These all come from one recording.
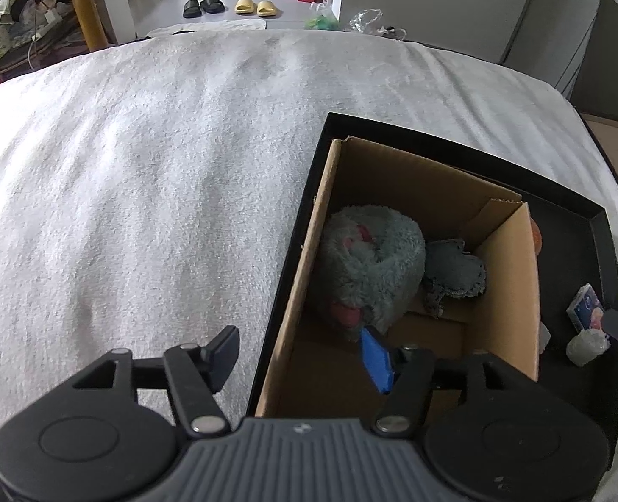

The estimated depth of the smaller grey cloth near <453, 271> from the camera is 8.6 inches.
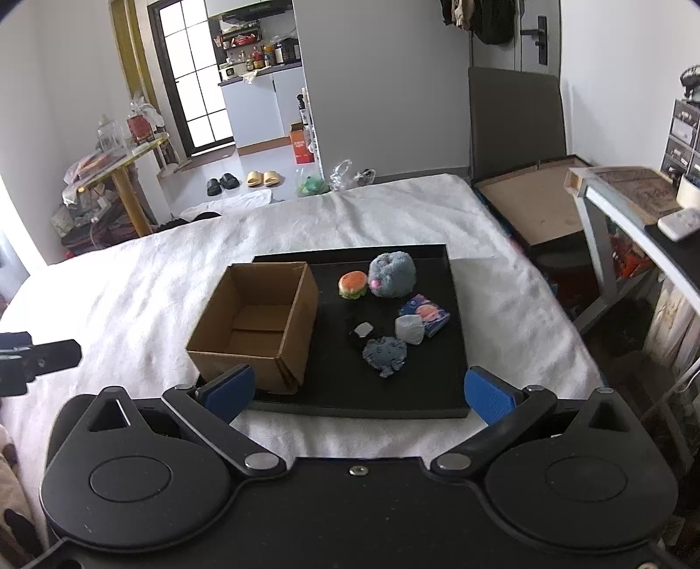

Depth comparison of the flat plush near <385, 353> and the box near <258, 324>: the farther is the box.
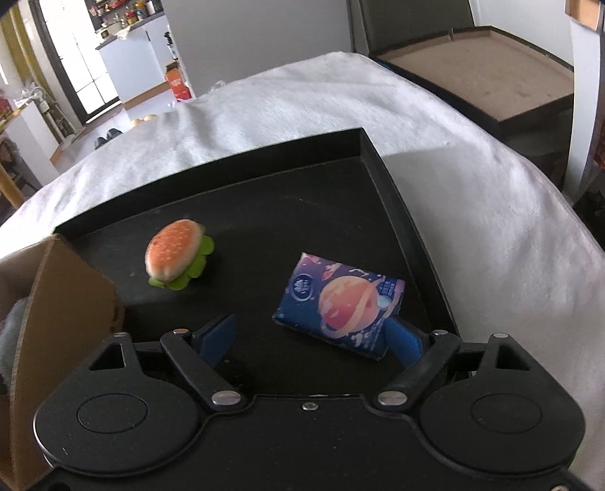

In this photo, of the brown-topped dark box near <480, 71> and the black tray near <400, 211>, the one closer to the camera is the black tray.
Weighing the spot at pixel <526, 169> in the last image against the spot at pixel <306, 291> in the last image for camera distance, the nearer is the spot at pixel <306, 291> in the last image.
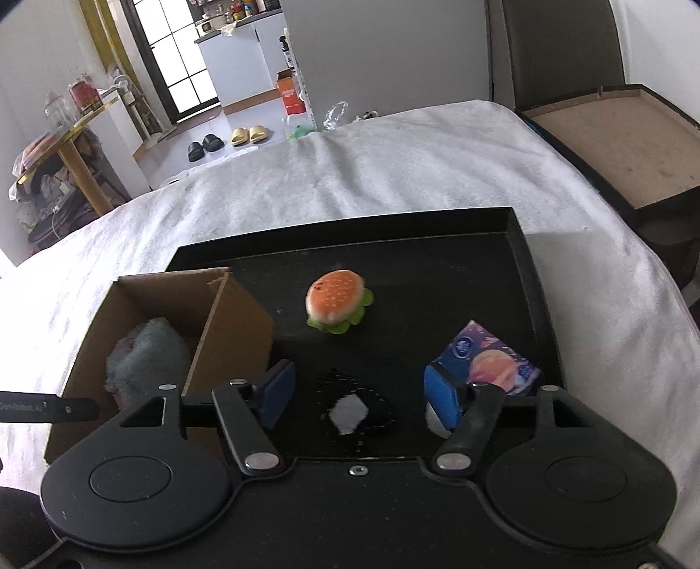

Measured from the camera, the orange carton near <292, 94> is 65.2 inches away.
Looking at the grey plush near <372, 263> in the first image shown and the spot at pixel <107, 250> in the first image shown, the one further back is the spot at pixel <107, 250> in the first image shown.
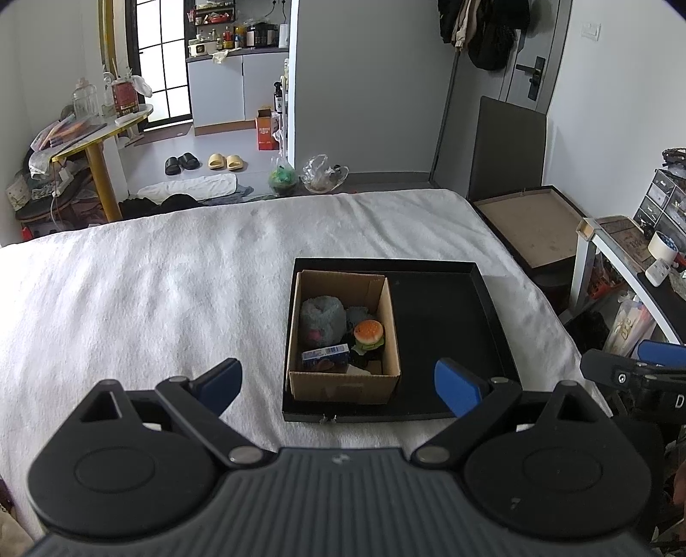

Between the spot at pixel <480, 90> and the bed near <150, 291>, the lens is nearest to the bed near <150, 291>.
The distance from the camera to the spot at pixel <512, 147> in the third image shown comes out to 10.0 inches.
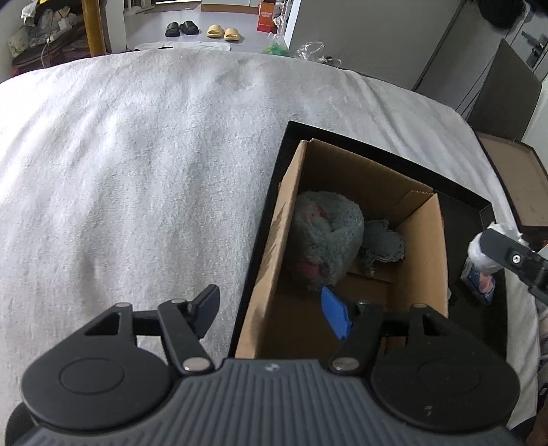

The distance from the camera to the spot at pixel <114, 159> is 11.1 inches.
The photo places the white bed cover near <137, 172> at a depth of 10.8 inches.
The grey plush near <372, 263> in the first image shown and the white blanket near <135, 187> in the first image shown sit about 9.6 inches from each other.
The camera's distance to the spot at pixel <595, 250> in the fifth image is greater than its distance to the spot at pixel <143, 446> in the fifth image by 18.7 inches.
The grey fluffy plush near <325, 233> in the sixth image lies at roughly 7.5 inches from the camera.
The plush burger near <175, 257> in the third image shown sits 7.0 inches from the camera.
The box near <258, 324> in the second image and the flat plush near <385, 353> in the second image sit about 8.4 inches from each other.
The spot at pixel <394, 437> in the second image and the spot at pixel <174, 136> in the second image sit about 133.1 inches from each other.
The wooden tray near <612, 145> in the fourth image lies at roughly 14.6 inches from the camera.
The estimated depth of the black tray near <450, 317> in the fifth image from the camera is 22.3 inches.
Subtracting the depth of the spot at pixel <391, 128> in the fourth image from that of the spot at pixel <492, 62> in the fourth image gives 25.6 inches.
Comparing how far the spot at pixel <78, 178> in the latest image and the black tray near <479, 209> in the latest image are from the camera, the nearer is the spot at pixel <78, 178> in the latest image.
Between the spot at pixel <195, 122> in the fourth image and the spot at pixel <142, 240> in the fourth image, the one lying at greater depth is the spot at pixel <195, 122> in the fourth image.
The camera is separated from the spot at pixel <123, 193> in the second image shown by 41.7 inches.
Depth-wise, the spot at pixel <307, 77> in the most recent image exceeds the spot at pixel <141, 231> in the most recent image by 8.1 inches.
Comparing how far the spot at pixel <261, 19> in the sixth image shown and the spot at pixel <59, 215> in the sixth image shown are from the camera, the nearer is the spot at pixel <59, 215> in the sixth image shown.
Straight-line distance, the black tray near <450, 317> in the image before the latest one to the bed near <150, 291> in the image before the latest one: 23.6 inches.
